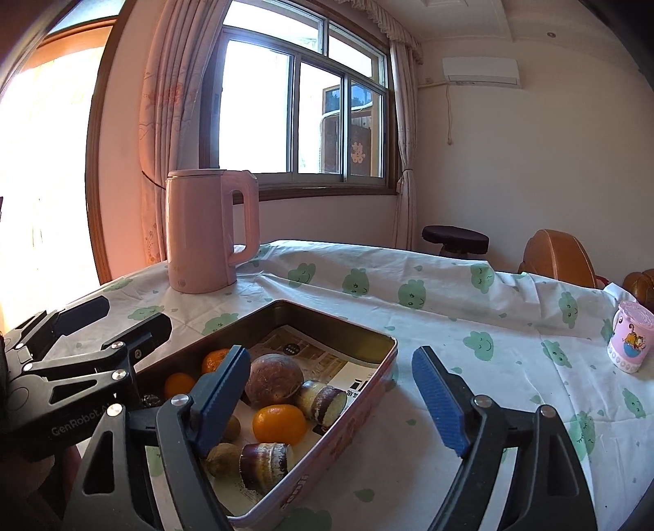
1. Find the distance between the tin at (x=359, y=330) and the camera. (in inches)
9.5 inches
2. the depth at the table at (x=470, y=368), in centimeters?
23.5 centimeters
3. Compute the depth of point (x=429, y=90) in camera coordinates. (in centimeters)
189.0 centimeters
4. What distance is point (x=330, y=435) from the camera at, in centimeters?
12.8 centimeters
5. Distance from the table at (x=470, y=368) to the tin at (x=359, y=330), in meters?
0.136 meters
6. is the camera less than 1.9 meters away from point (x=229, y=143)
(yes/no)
Yes
